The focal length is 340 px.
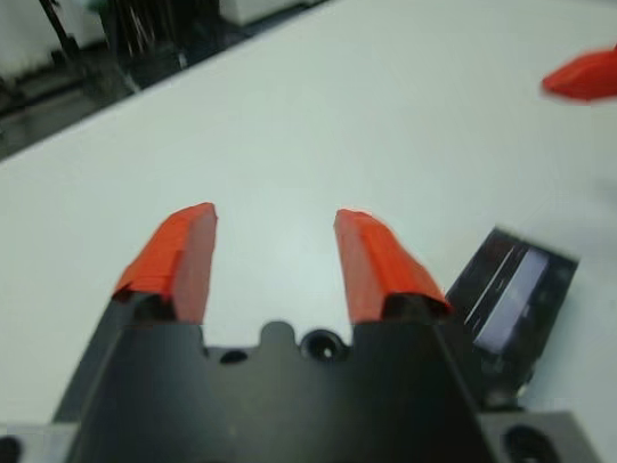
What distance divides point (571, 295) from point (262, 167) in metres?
0.283

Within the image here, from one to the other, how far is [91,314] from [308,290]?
0.566 ft

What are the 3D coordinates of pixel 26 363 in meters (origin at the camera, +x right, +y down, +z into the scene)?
(-0.208, 0.097, 0.231)

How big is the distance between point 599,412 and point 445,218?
16.3 centimetres

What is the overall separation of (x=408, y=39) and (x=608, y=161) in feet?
1.103

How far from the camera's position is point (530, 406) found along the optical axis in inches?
7.99

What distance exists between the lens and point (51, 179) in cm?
37.9

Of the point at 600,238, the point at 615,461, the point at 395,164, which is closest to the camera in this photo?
the point at 615,461

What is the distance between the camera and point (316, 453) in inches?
1.70

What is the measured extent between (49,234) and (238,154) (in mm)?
210

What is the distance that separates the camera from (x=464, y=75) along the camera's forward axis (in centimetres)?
47.5

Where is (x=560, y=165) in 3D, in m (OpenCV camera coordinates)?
(0.236, -0.061, 0.347)

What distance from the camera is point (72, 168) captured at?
39.2 centimetres

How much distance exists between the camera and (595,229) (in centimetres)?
29.2

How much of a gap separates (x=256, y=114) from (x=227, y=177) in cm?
12.4

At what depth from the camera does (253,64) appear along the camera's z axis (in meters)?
0.546

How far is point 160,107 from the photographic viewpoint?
0.474 metres

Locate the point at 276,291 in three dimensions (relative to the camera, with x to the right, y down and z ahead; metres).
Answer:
(-0.025, 0.046, 0.262)

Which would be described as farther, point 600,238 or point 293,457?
point 600,238

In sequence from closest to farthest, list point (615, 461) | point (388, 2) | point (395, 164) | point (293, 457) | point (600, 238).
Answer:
point (293, 457), point (615, 461), point (600, 238), point (395, 164), point (388, 2)

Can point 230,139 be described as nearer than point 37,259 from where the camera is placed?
No

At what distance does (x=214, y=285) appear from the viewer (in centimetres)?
26.8
